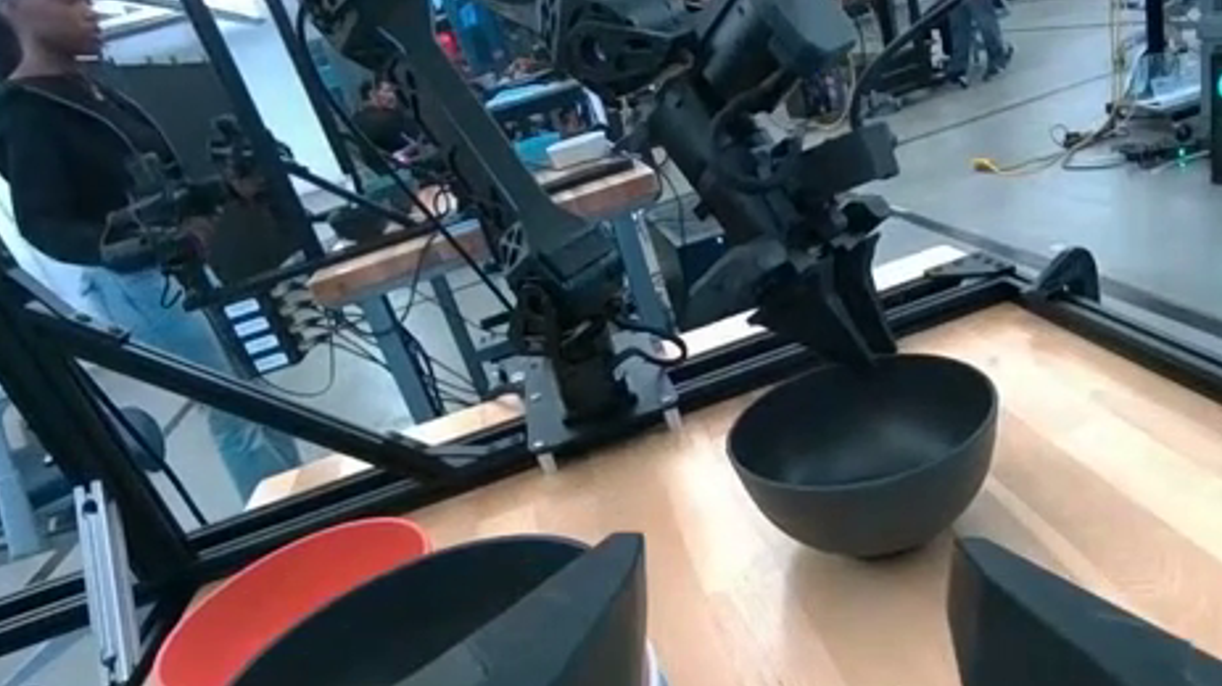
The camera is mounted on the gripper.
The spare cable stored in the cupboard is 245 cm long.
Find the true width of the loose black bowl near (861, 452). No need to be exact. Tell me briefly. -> Roughly 13 cm.
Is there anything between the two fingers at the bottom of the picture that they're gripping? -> No, they're open and holding nothing.
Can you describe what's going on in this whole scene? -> A black robot arm reaches down to a dark bowl on a light wooden table, with another dark bowl and a red one at the lower left. The table is edged with a black metal frame, and two dark gripper fingers show at the bottom. Behind it is a busy workshop with people, workbenches and cables on a grey floor.
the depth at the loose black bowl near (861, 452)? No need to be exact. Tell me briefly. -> It's about 54 cm away.
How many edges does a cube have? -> A cube has 12 edges.
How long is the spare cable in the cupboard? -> The spare cable is 245 cm long.
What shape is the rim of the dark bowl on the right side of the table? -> Its rim is round, appearing as an oval from this angle.
